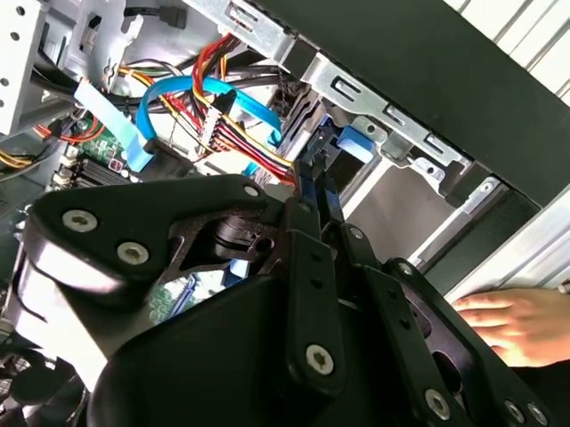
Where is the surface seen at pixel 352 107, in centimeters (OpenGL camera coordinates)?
(2.8, 4.3, -14.4)

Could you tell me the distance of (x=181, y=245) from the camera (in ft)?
0.31

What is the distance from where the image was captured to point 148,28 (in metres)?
0.28

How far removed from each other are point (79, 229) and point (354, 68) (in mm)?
108

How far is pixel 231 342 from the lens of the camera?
68 millimetres

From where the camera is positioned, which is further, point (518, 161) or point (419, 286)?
point (518, 161)

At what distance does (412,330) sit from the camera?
3.31 inches

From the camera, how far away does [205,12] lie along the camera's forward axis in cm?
12.8

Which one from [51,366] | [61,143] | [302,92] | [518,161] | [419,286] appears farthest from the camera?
[51,366]

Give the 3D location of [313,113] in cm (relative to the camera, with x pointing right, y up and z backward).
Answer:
(1.6, 5.2, -18.8)

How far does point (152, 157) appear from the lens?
0.372 feet

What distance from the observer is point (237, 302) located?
7.8 cm

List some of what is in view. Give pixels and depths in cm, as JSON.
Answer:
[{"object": "disk", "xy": [343, 142], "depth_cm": 15.8}]

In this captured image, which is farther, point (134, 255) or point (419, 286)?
point (419, 286)

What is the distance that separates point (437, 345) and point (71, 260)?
0.10 m

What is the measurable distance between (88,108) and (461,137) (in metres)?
0.14

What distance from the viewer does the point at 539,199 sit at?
156 millimetres

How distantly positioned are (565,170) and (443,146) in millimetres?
53
